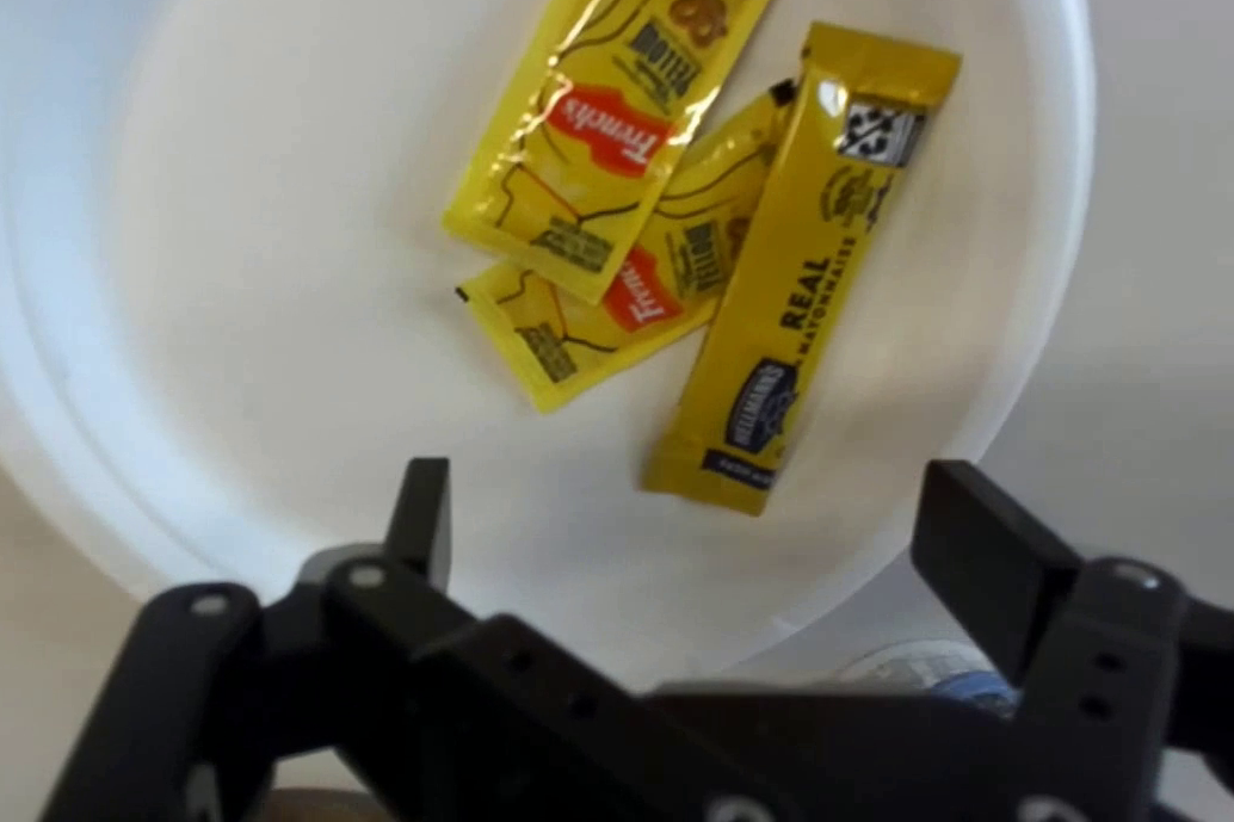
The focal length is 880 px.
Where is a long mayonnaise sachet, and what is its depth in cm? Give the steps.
Position in the image: (803, 284)
Edge pixels: (711, 505), (888, 37)
Apparent span = √((888 - 711)² + (505 - 37)²) = 500 px
Physical span ≈ 10.7 cm
Depth = focal length × physical span / apparent span = 880 × 10.7 / 500 = 18.8 cm
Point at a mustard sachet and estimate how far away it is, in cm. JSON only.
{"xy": [624, 117], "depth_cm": 17.3}
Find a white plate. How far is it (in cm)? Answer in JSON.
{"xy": [261, 260], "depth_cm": 18.8}
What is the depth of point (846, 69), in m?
0.173
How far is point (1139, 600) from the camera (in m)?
0.110
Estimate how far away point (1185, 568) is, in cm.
22.7
